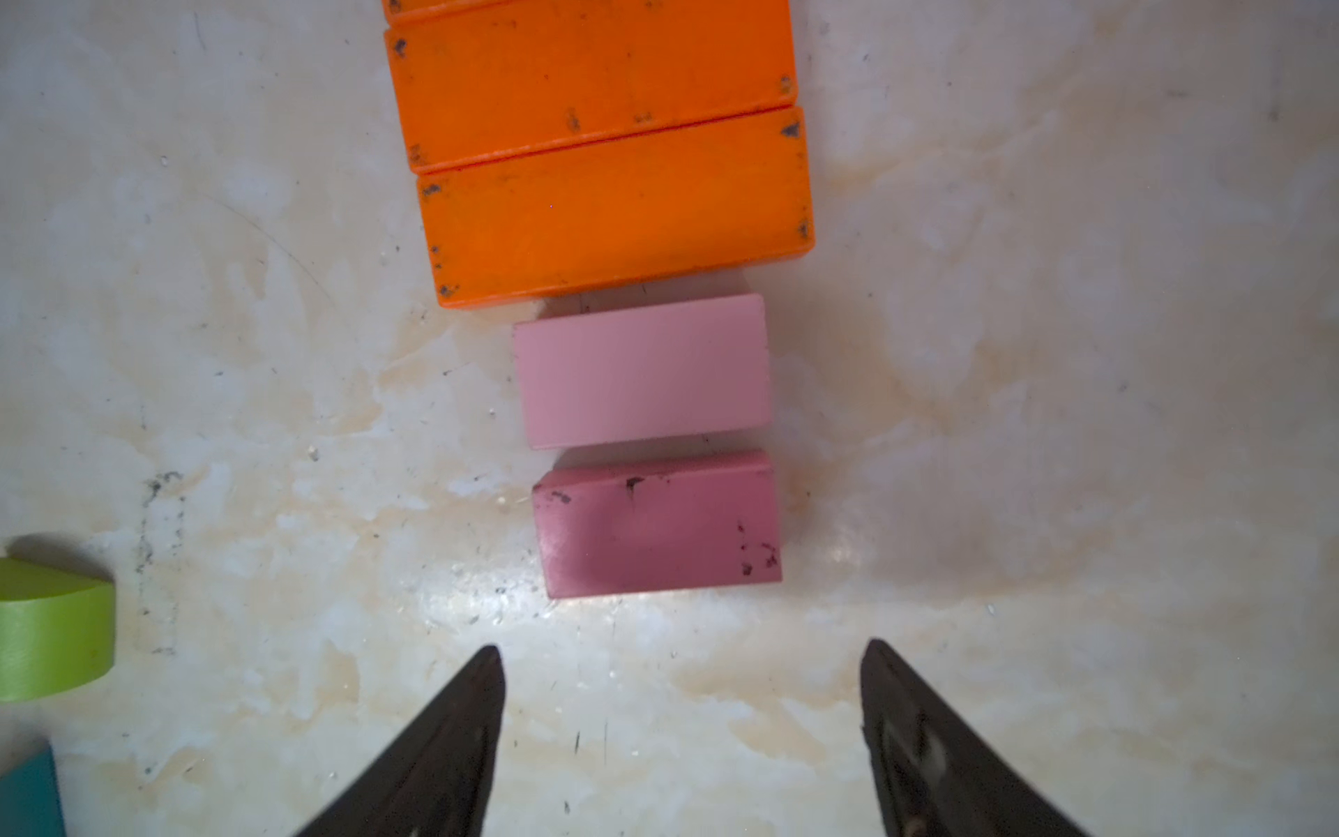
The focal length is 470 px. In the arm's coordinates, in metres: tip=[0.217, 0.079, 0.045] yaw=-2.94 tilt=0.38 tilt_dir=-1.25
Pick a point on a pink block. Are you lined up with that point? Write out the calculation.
Pink block: at (644, 527)
Where the gripper would land: (680, 589)
Gap right in the picture: about -0.009 m
Gap up in the picture: about 0.022 m
Picture right, in the arm's axes = (cos(yaw), sin(yaw)) = (cos(-2.94), sin(-2.94)) = (-0.980, -0.200)
Picture up, in the arm's axes = (-sin(yaw), cos(yaw)) = (0.200, -0.980)
Move = gap right * picture right + gap up * picture up = -0.009 * (-0.980, -0.200) + 0.022 * (0.200, -0.980) = (0.013, -0.020) m
Goal = tip + move = (0.217, 0.079) + (0.013, -0.020) = (0.230, 0.059) m
Distance to move = sqrt(0.013^2 + (-0.020)^2) = 0.024 m
Lined up (within 0.02 m)? 0.024 >= 0.02, so no
